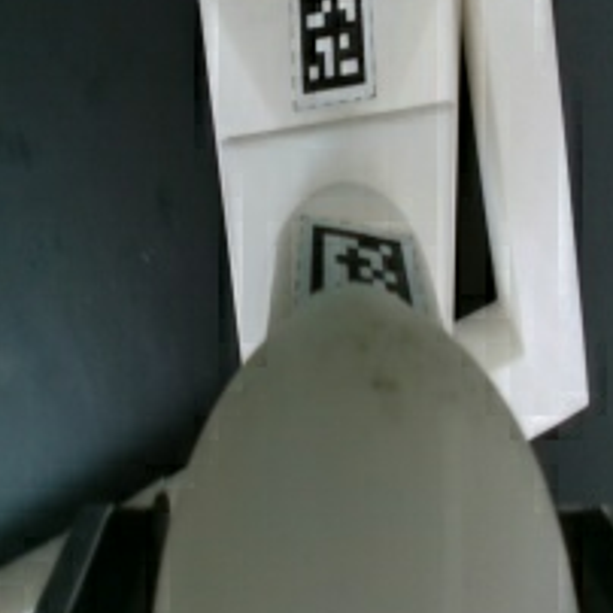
Prompt: Camera-to-point at <71, 165> range?
Response: 18.5 centimetres

Prompt: I need to know which is nearer the camera, the point at <368, 80> or the point at <590, 207>.
Response: the point at <368, 80>

Prompt: Which object lies further away from the lens, the point at <177, 232> or the point at <471, 74>?
Response: the point at <177, 232>

